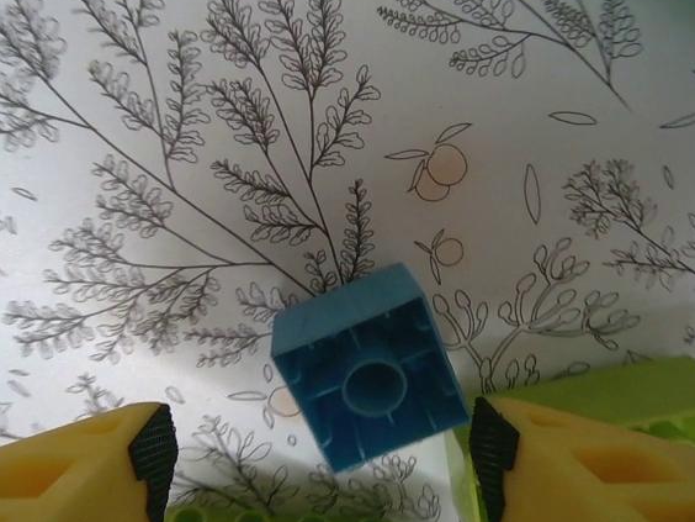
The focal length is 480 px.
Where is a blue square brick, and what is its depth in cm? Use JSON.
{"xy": [356, 351], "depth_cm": 9.7}
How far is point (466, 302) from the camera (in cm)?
11.7
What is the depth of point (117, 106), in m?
0.100
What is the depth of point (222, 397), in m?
0.121
